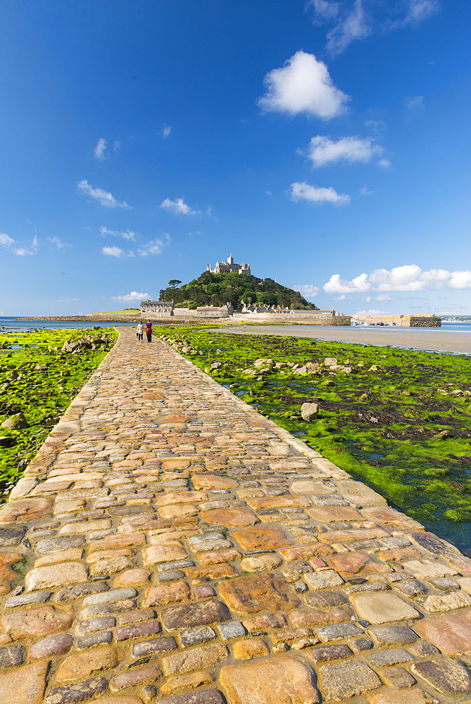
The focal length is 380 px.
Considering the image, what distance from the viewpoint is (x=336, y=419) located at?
816cm

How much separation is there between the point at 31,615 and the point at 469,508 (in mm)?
4550

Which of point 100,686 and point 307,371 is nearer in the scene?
point 100,686

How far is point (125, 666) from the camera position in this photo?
6.96 ft

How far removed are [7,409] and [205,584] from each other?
748cm

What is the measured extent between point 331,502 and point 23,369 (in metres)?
13.5

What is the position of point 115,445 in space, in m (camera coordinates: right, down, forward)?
(-1.84, 1.44, 5.79)

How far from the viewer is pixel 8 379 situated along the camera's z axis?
12578 millimetres

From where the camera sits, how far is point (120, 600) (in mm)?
2619

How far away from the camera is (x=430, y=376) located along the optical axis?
14.1m

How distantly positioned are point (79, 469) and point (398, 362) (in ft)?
53.6

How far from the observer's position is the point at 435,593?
2779 millimetres

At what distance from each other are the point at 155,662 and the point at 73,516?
1.96 m

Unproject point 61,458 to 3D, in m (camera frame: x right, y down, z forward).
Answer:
(-2.39, 1.47, 5.22)

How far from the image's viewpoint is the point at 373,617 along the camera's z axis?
2.53 meters

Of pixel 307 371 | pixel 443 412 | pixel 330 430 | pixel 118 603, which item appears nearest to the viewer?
pixel 118 603

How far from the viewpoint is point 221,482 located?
4.63m

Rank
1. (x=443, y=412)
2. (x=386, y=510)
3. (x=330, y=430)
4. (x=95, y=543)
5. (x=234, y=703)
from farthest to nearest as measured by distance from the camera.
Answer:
(x=443, y=412), (x=330, y=430), (x=386, y=510), (x=95, y=543), (x=234, y=703)

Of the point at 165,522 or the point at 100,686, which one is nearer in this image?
the point at 100,686

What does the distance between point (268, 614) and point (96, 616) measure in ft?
3.70

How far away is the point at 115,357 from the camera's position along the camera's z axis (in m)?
17.0

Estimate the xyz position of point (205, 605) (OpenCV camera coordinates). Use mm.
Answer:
(-202, 1731, 2586)

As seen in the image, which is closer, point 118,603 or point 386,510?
point 118,603
